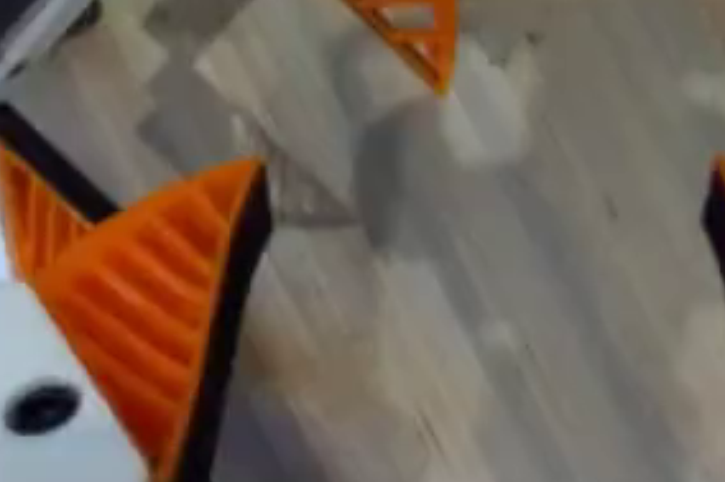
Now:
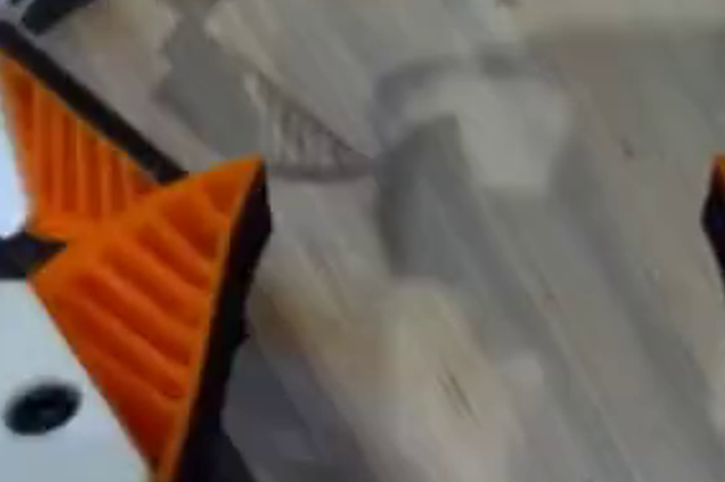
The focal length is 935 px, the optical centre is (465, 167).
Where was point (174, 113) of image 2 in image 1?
[161, 153]
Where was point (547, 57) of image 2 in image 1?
[538, 117]
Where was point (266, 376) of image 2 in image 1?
[241, 410]
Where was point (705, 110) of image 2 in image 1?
[690, 178]
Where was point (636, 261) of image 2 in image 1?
[613, 319]
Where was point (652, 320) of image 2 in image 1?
[625, 376]
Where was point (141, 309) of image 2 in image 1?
on the gripper
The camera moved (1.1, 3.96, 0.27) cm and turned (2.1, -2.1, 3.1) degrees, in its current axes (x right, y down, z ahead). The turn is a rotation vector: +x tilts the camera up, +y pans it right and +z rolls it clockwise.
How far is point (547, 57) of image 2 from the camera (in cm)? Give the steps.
Same point in image 1: (538, 117)
Lens distortion: small
Corrected for the turn = (538, 117) rotated by (-2.1, 2.1, -3.1) degrees = (571, 146)
Parallax in y = 146 - 57 = 89 px
Pixels from centre = 146 - 167 = -21 px
Depth = (focal length * move down - pixels from centre * move ahead) / parallax = (935 * 3.96 - (-21) * 0.27) / 89 = (3702.6 - (-5.67)) / 89 = 3708.27 / 89 = 41.7 cm
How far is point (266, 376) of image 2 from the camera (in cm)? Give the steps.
Same point in image 1: (241, 410)
Lens distortion: small
Corrected for the turn = (241, 410) rotated by (-2.1, 2.1, -3.1) degrees = (289, 456)
Parallax in y = 456 - 376 = 80 px
Pixels from centre = 456 - 167 = 289 px
Depth = (focal length * move down - pixels from centre * move ahead) / parallax = (935 * 3.96 - 289 * 0.27) / 80 = (3702.6 - 78.03) / 80 = 3624.57 / 80 = 45.3 cm
